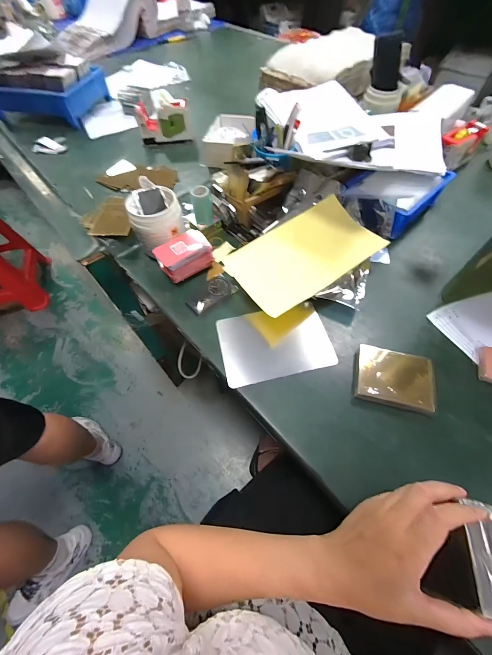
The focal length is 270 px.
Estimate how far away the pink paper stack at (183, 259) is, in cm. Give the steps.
Endpoints: (161, 270), (210, 243)
Actual size ≈ 10.6 cm
Apparent size = sqrt((210 - 161)^2 + (270 - 243)^2) = 56 px
Distance = focal length * actual size / apparent size = 270 * 10.6 / 56 = 51.1 cm
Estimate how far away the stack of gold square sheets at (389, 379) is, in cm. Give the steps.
Endpoints: (354, 371), (436, 389)
Actual size ≈ 12.3 cm
Apparent size = sqrt((436 - 354)^2 + (389 - 371)^2) = 84 px
Distance = focal length * actual size / apparent size = 270 * 12.3 / 84 = 39.5 cm
